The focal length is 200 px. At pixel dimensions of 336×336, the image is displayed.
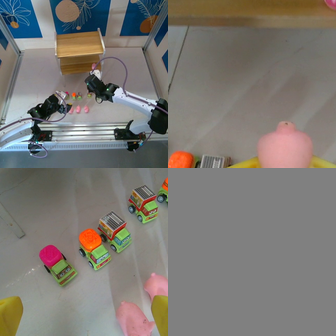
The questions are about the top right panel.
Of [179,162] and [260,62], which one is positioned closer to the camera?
[179,162]

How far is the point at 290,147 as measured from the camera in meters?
0.077

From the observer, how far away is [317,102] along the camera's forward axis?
0.274 meters

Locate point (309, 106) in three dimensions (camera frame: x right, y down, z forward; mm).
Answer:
(80, 31, 274)

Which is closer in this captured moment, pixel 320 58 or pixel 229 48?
pixel 320 58

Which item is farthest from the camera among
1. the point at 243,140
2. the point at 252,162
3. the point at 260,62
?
the point at 260,62

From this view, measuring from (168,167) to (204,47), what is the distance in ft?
0.621

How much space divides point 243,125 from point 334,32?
205 millimetres

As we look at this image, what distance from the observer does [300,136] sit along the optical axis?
83mm

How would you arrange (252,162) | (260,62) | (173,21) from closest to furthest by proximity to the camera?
(252,162), (173,21), (260,62)

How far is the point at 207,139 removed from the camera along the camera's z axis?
11.17 inches

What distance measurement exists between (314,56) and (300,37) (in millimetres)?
41

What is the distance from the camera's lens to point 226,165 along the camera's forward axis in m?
0.241

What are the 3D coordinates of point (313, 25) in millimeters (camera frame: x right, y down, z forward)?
(44, -43, 144)

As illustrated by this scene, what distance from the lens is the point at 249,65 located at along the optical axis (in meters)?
0.320

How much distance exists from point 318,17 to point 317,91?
160mm

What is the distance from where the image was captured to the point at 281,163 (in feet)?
0.239

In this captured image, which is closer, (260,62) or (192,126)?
(192,126)

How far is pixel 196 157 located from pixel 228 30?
20.7cm

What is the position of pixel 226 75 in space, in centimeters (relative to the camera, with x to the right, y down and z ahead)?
(-3.8, -1.3, 32.1)

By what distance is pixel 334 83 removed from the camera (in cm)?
28.1

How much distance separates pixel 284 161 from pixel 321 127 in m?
0.204

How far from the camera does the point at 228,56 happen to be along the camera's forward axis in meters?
0.335
